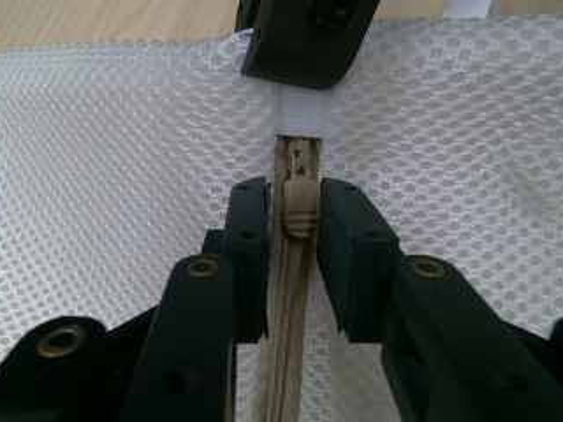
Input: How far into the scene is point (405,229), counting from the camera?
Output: 11.1 centimetres
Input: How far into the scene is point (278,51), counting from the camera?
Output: 10.0 centimetres
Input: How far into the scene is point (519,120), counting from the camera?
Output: 10.8 centimetres
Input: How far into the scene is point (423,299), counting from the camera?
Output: 6.1 centimetres
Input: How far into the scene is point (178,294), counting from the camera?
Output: 6.3 centimetres
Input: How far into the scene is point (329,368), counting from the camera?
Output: 10.4 centimetres
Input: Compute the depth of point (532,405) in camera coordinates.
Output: 4.5 centimetres
